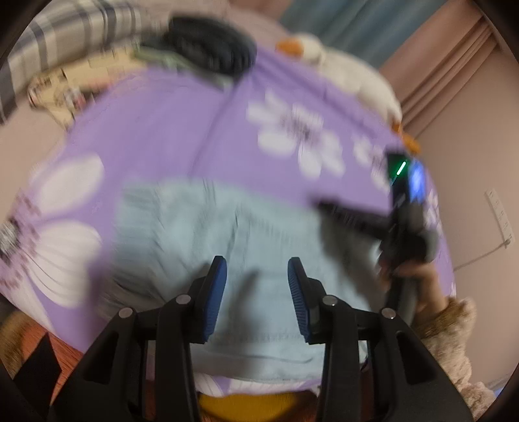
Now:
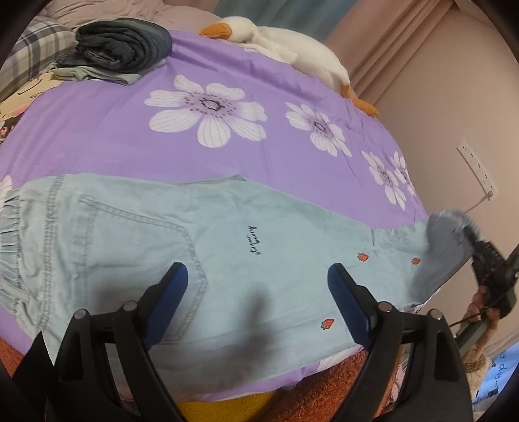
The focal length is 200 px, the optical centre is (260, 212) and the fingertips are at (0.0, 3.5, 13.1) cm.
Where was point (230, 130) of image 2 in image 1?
[320, 159]
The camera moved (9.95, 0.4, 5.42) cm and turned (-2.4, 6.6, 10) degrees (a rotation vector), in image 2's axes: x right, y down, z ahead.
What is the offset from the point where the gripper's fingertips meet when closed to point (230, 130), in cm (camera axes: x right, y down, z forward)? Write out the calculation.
Same point in image 1: (320, 159)
Lens distortion: too large to triangulate
Estimated depth ≈ 30.1 cm
Right of the camera ≈ -4.8 cm
Down from the camera ≈ -13.1 cm
From the fingertips = (right, down, depth) − fingertips = (-4.8, -13.1, 30.1) − (0.0, 3.5, 13.1) = (-4.8, -16.6, 17.0) cm
If I closed now, would that point be between the fingertips? no
